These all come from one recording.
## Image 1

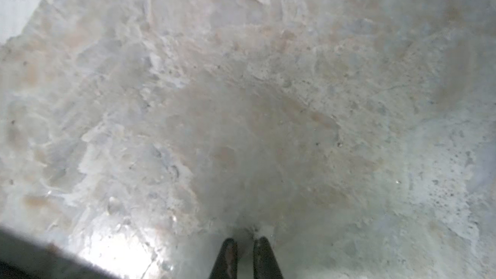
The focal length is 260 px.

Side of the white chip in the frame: left.
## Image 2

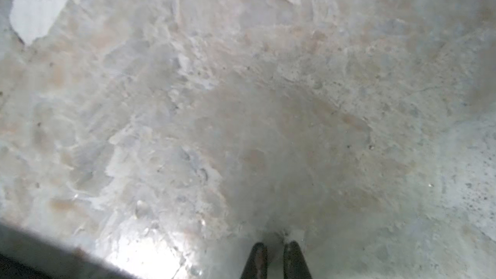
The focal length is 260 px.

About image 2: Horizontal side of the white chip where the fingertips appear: right
